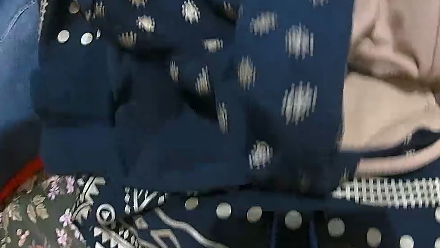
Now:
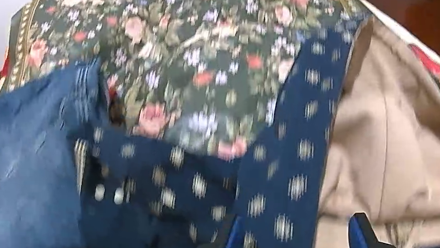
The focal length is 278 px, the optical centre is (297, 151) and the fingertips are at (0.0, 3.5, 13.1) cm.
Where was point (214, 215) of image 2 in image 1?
[207, 45]
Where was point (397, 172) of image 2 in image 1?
out of view
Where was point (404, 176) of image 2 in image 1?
out of view
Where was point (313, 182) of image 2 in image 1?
out of view
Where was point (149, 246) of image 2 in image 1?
[116, 96]
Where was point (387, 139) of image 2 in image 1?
out of view
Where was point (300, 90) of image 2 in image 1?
out of view
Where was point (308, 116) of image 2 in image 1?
out of view
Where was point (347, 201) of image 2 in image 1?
[387, 52]
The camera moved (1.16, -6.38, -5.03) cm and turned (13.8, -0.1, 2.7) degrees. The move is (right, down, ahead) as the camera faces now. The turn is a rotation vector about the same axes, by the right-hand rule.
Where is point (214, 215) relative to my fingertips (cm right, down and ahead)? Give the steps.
Match in image 1: (207, 45)
Lens distortion: too large to triangulate
Depth by eye: about 18.4 cm
Right of the camera: about -5.7 cm
Down from the camera: about 4.4 cm
Offset = (right, down, depth) - fingertips = (-5.7, 4.4, 18.4) - (0.0, 3.5, 13.1) = (-5.7, 0.9, 5.3) cm
If I closed now, would that point be between the fingertips? no
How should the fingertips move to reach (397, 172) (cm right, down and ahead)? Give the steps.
Match in image 1: out of view, so can't triangulate
Depth by eye: about 18.5 cm
Right of the camera: about 7.0 cm
Down from the camera: about 1.5 cm
Offset = (right, down, depth) - fingertips = (7.0, 1.5, 18.5) - (0.0, 3.5, 13.1) = (7.0, -2.0, 5.4) cm
If I closed now, would that point be between the fingertips? no
